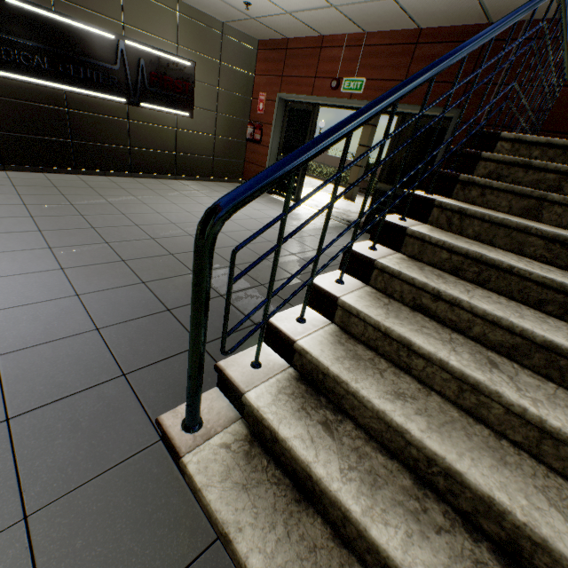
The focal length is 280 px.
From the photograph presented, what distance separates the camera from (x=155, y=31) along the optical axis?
5.37 m

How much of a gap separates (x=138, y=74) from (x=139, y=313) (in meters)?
5.56

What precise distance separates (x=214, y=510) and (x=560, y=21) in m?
4.11

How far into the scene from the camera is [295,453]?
108cm

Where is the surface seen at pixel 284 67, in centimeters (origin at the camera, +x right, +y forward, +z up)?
(1, 641, 490)

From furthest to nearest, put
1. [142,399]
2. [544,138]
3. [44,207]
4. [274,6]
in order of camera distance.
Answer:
[274,6]
[44,207]
[544,138]
[142,399]

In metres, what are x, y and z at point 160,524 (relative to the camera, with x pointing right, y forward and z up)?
(-0.48, 1.10, -0.93)

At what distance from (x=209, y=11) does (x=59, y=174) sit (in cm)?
433

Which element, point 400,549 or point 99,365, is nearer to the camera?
point 400,549

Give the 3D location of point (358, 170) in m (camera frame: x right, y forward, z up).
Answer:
(3.09, 11.84, 4.72)

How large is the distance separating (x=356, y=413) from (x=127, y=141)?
267 inches

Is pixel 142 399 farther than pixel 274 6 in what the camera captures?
No

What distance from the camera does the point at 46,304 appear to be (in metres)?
2.07

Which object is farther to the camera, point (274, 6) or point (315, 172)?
point (315, 172)

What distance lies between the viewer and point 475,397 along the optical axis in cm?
116

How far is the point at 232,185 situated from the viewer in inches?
299

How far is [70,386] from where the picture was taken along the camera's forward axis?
5.03 ft

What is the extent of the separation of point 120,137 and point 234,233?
12.1ft

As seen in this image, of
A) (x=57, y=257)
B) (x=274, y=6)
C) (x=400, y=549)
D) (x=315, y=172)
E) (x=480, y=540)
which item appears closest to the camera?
(x=400, y=549)

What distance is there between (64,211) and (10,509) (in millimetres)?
3715

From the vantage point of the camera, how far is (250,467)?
3.85 ft

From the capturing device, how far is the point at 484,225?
68.4 inches

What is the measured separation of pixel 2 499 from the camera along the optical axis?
107 centimetres
